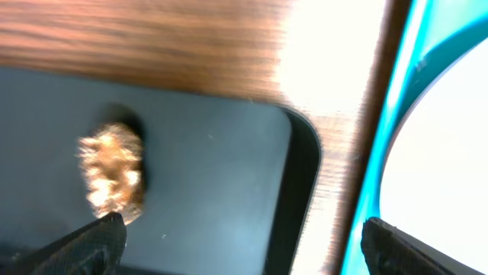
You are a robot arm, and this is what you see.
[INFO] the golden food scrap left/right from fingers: left 8.1 cm
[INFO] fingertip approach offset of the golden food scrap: 6.1 cm
